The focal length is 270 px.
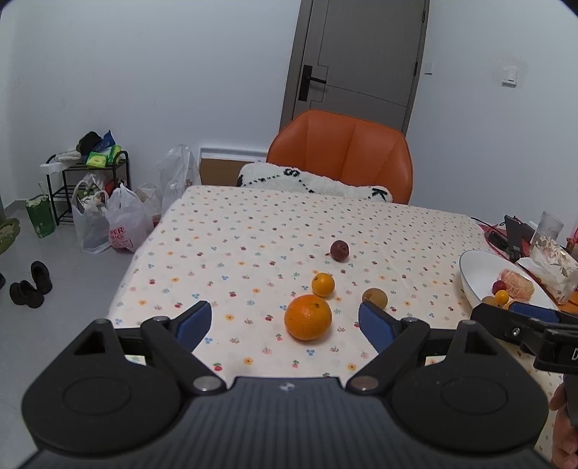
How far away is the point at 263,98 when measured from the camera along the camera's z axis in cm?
146.1

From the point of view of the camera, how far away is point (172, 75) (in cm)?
129.0

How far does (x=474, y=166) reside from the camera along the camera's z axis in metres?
1.054

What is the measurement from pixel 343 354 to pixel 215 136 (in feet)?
5.263

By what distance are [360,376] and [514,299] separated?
16.38 inches

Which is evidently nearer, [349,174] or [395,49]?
[349,174]

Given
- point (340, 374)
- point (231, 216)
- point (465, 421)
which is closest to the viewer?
point (465, 421)

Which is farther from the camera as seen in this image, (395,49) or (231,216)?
(395,49)

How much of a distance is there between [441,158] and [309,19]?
1141mm

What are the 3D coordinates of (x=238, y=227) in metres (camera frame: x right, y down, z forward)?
(-0.069, -0.020, 0.380)

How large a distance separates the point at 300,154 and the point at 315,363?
740mm

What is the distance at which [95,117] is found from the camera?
1.310 m

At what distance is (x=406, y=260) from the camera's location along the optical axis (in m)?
0.369

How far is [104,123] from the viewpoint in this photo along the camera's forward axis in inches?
53.12

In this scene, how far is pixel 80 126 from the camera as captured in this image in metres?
1.311

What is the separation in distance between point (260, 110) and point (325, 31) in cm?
66.4

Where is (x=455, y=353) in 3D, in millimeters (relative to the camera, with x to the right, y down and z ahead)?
(53, 36, 67)

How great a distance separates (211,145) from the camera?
1575mm

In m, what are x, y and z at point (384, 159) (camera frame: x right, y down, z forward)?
(0.306, -0.257, 0.781)

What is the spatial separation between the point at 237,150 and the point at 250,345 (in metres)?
1.572

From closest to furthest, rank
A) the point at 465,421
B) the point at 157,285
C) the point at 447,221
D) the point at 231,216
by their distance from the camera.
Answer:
the point at 465,421
the point at 157,285
the point at 231,216
the point at 447,221

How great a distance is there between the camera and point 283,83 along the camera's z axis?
56.14 inches

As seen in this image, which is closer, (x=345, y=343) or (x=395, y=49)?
(x=345, y=343)
